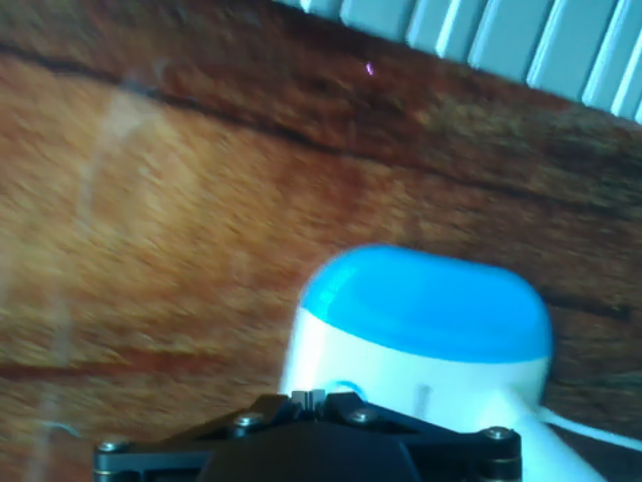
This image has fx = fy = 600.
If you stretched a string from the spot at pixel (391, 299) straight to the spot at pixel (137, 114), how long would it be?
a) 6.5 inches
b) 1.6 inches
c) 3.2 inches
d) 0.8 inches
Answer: a
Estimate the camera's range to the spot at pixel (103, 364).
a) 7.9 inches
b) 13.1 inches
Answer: b
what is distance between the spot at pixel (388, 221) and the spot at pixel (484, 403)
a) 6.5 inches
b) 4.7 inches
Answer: b
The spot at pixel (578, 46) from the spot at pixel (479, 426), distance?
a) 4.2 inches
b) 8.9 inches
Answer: b
